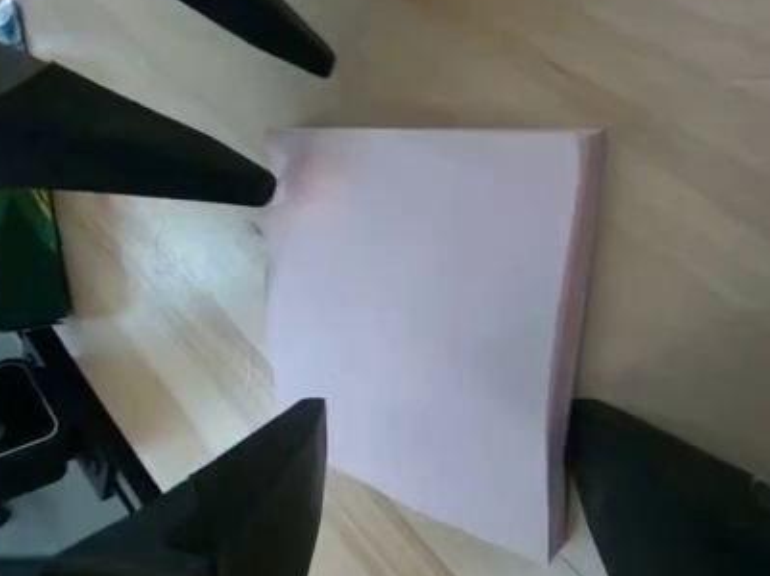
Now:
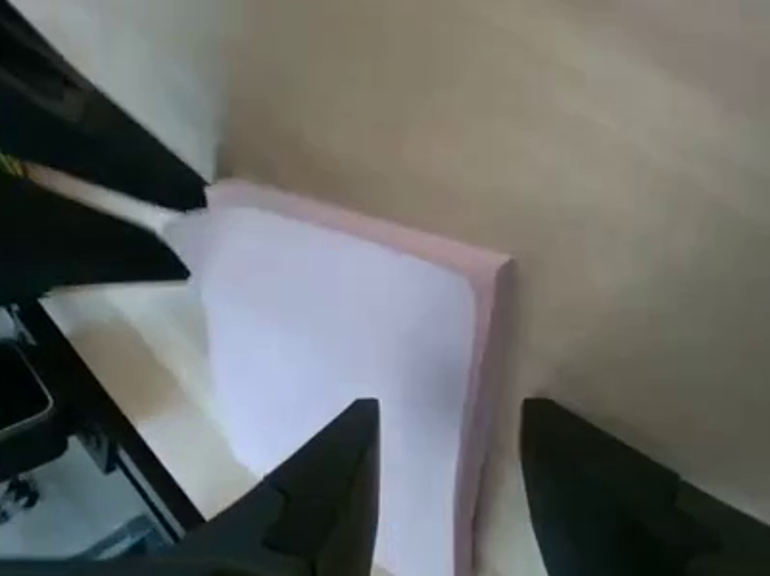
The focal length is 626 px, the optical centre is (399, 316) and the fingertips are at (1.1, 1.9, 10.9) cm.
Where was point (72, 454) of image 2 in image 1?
[69, 478]
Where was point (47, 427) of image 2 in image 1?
[51, 450]
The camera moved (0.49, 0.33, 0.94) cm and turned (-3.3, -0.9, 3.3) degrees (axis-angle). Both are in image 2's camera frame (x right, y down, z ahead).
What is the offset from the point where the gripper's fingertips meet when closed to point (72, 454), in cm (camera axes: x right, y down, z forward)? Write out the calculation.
Match in image 1: (69, 478)
Lens distortion: small
With the camera's turn undone = (69, 478) rotated by (3.3, 0.9, -3.3) degrees = (95, 457)
Disparity in x = 95 - 72 = 23 px
Pixels from centre = 95 - 399 = -304 px
Depth = (focal length · move right - pixels from centre · move ahead) / disparity = (626 · 0.49 - (-304) · 0.94) / 23 = (306.74 - (-285.76)) / 23 = 592.5 / 23 = 25.8 cm
Right of the camera = (x - centre x) · depth / focal length = (72 - 399) · 25.8 / 626 = -13.5 cm
Down from the camera = (y - centre y) · depth / focal length = (454 - 316) · 25.8 / 626 = 5.7 cm
From the fingertips = (right, down, depth) - fingertips = (-13.5, 5.7, 25.8) - (1.1, 1.9, 10.9) = (-14.6, 3.8, 14.9) cm
Is that point where the fingertips would close? no
